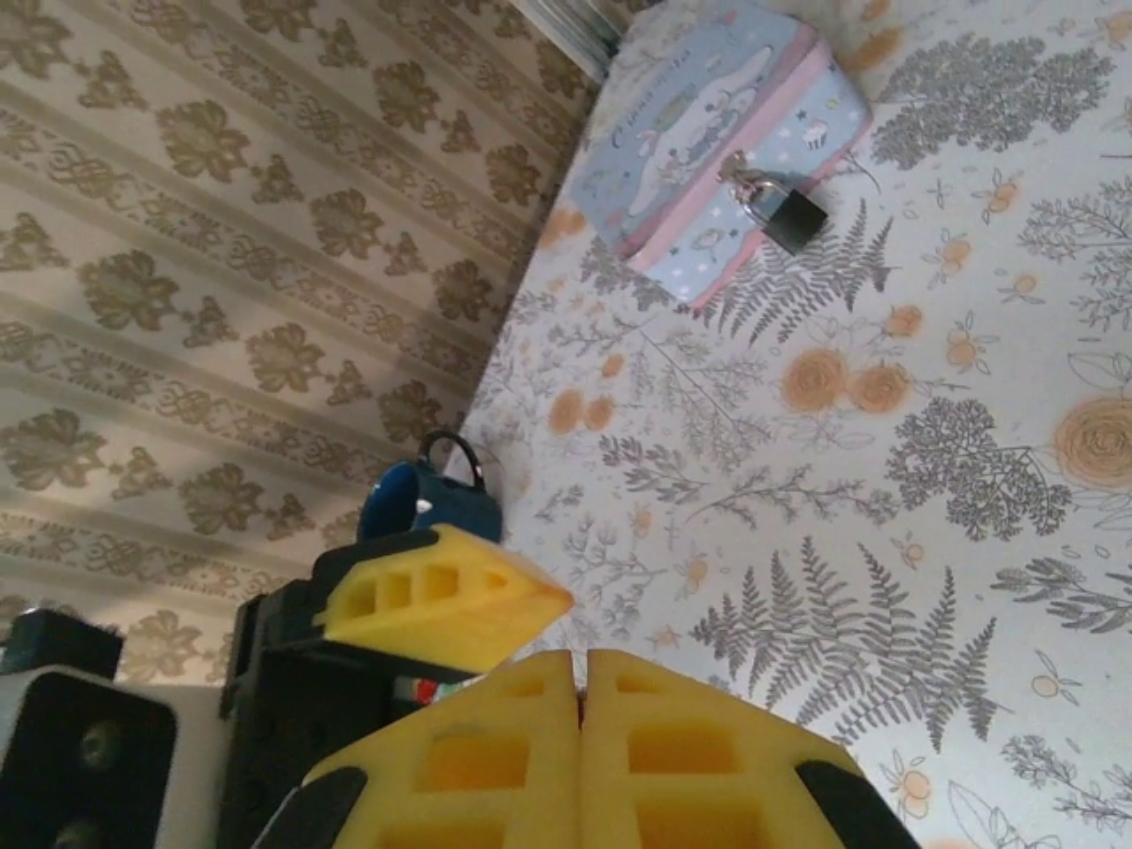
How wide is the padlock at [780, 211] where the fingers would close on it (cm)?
About 3.1 centimeters across.
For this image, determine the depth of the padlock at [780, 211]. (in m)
The camera is 0.432 meters from the padlock at [780, 211].
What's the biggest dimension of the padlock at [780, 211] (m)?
It's about 0.069 meters long.
